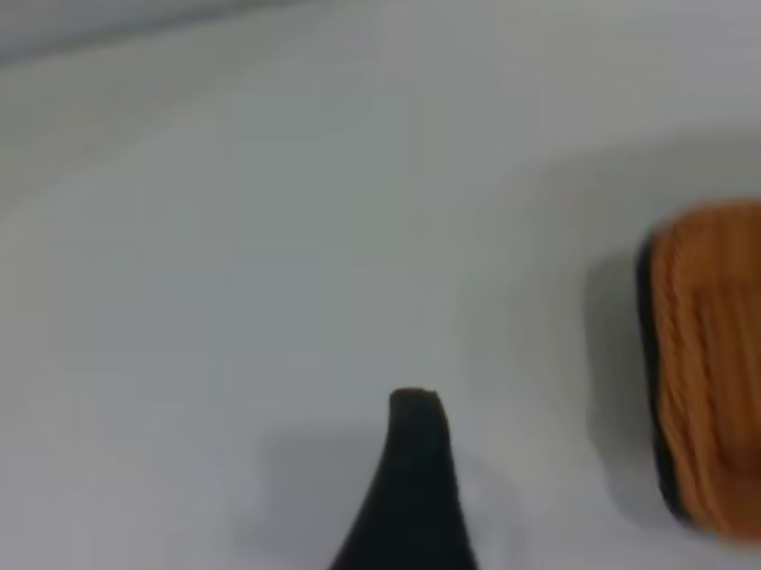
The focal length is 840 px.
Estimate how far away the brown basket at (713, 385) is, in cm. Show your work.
True span ≈ 19.7 cm
Opposite edges: (698, 208), (698, 528)
Span in the image = 528 - 208 = 320 px
Depth = focal length × true span / span in the image = 840 × 19.7 / 320 = 51.7 cm
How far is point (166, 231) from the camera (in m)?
0.672
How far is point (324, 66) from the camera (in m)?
0.695
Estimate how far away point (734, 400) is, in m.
0.552
